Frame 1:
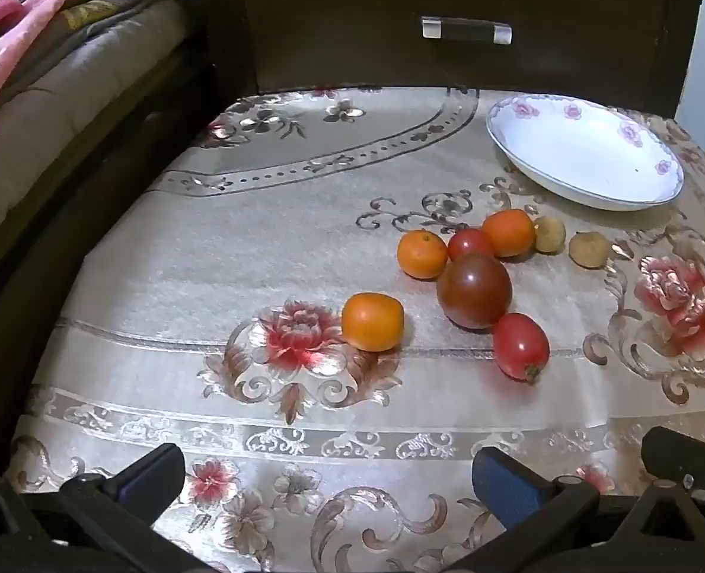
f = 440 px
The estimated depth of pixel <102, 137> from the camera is 28.9cm.
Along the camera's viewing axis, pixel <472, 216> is 30.3cm out.
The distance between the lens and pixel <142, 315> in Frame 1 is 24.2cm.
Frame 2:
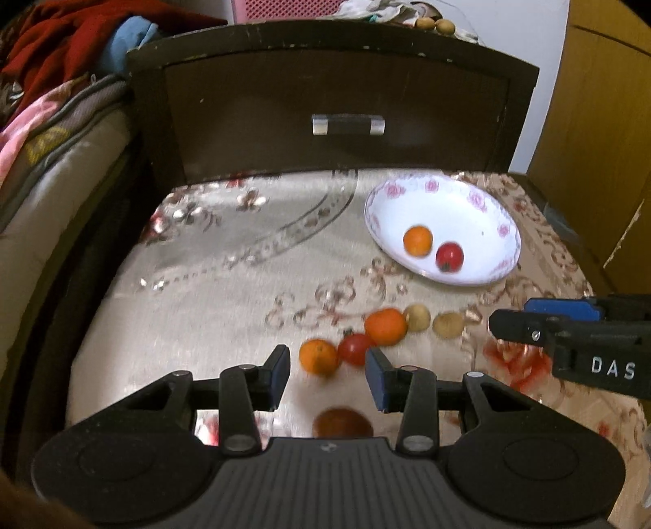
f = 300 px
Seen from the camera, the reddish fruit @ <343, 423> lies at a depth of 18.8cm.
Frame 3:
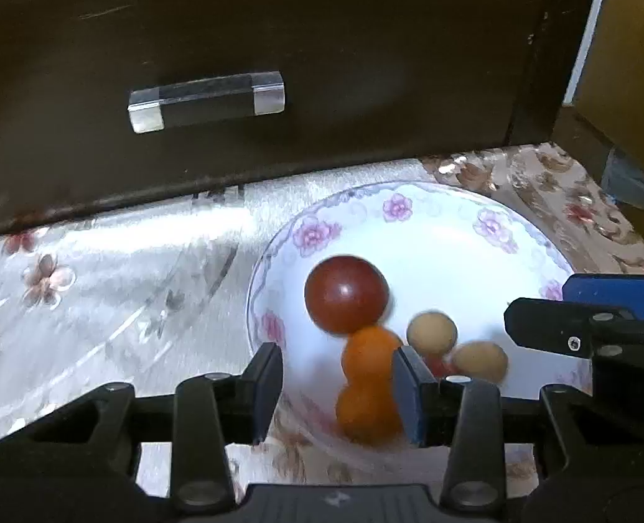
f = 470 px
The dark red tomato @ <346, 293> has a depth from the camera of 21.5cm.
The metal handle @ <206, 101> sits 23.5cm from the camera.
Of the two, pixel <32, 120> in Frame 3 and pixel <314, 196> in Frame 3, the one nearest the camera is pixel <32, 120> in Frame 3.
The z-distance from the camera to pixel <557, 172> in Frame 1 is 32.7cm.
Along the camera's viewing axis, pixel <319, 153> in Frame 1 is 36.6cm out.
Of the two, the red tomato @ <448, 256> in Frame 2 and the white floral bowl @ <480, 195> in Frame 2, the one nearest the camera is the red tomato.
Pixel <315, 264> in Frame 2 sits 30.0cm from the camera.
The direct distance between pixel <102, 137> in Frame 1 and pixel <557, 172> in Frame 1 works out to 35.9cm.
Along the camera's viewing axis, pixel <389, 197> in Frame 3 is 27.5cm out.
